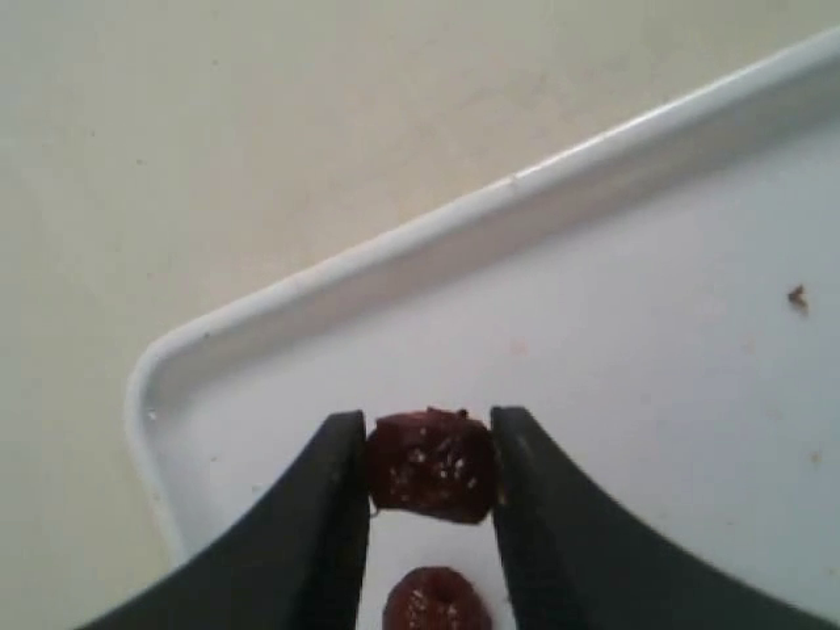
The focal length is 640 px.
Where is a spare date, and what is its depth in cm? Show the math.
Position in the image: (437, 601)
Endpoints: (387, 597), (481, 597)
Size in pixels = 481 − 387 = 94 px
Physical size ≈ 2.6 cm
Distance from the camera = focal length × physical size ÷ size in pixels = 640 × 2.6 ÷ 94 = 17.7 cm
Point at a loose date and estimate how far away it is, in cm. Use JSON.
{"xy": [429, 469], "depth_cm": 11.2}
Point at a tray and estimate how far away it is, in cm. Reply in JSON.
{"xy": [395, 257], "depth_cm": 18.4}
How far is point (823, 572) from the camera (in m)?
0.16
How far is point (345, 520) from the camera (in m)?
0.10
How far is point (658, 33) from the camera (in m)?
0.16
